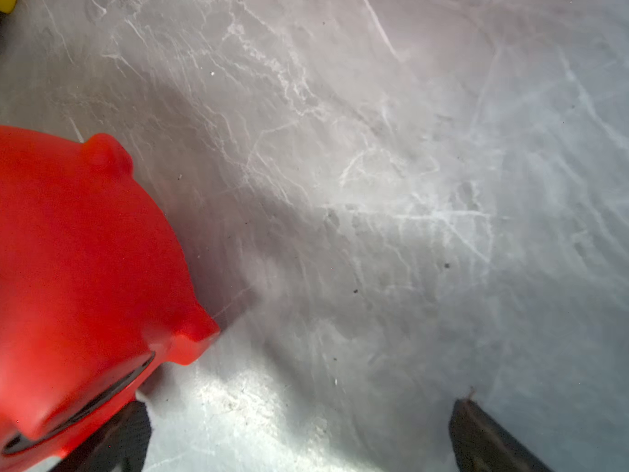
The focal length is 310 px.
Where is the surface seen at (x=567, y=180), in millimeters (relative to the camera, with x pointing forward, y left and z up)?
(110, -86, 17)

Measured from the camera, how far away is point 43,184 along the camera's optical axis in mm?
81

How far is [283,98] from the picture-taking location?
0.476ft

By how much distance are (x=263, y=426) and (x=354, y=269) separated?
73 millimetres

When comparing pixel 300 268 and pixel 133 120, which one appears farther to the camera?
pixel 133 120

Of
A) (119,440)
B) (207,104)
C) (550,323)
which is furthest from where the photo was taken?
(207,104)

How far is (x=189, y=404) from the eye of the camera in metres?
0.14

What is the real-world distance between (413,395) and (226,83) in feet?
0.51

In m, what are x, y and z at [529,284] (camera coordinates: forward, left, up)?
(0.109, -0.073, -0.016)

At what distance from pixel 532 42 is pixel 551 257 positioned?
0.07 metres

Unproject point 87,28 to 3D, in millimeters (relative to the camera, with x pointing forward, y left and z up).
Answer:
(192, 145, 123)

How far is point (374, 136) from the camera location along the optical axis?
13.1 centimetres

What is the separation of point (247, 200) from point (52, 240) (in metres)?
0.08

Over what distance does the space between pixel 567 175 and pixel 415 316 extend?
6.8 centimetres

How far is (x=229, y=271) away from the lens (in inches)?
5.55

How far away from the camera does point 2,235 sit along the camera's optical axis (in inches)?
2.69

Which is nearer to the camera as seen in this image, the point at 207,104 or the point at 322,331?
the point at 322,331

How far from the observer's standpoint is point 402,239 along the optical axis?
0.400 ft

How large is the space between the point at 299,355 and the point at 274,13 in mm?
151

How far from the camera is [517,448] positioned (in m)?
0.07

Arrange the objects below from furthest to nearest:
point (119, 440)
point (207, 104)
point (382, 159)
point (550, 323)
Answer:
1. point (207, 104)
2. point (382, 159)
3. point (550, 323)
4. point (119, 440)

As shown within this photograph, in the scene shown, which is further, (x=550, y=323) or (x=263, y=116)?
(x=263, y=116)

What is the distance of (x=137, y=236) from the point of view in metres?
0.10
